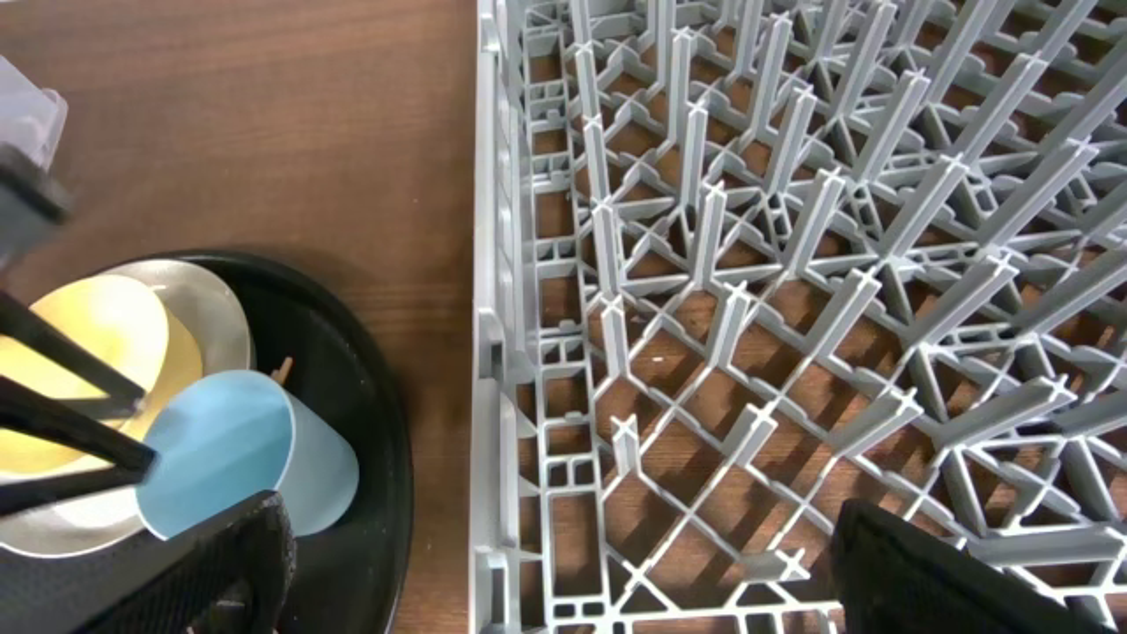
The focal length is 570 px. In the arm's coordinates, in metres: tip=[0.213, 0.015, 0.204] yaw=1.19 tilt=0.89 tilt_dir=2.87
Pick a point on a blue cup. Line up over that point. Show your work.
Blue cup: at (240, 441)
Going straight down, the gripper lands at: (617, 570)
Error right in the image ≈ -0.177 m
Error up in the image ≈ 0.055 m
Image right, in the arm's axes = (cos(yaw), sin(yaw)) = (cos(1.19), sin(1.19)) = (0.372, 0.928)
Image up, in the arm's axes = (-sin(yaw), cos(yaw)) = (-0.928, 0.372)
Move = error right * image right + error up * image up = -0.177 * (0.372, 0.928) + 0.055 * (-0.928, 0.372) = (-0.117, -0.144) m
Target = tip + move = (0.213, 0.015) + (-0.117, -0.144) = (0.096, -0.129) m
Distance to move = sqrt((-0.117)^2 + (-0.144)^2) = 0.186 m
Lined up to begin with (within 0.02 m)? 0.186 >= 0.02, so no
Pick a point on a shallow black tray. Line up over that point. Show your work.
Shallow black tray: at (342, 599)
Going straight down, the gripper lands at: (617, 570)
Error right in the image ≈ -0.145 m
Error up in the image ≈ -0.014 m
Image right, in the arm's axes = (cos(yaw), sin(yaw)) = (cos(1.19), sin(1.19)) = (0.372, 0.928)
Image up, in the arm's axes = (-sin(yaw), cos(yaw)) = (-0.928, 0.372)
Move = error right * image right + error up * image up = -0.145 * (0.372, 0.928) + (-0.014) * (-0.928, 0.372) = (-0.041, -0.140) m
Target = tip + move = (0.213, 0.015) + (-0.041, -0.140) = (0.172, -0.125) m
Distance to move = sqrt((-0.041)^2 + (-0.140)^2) = 0.146 m
Lined up to begin with (within 0.02 m)? 0.146 >= 0.02, so no
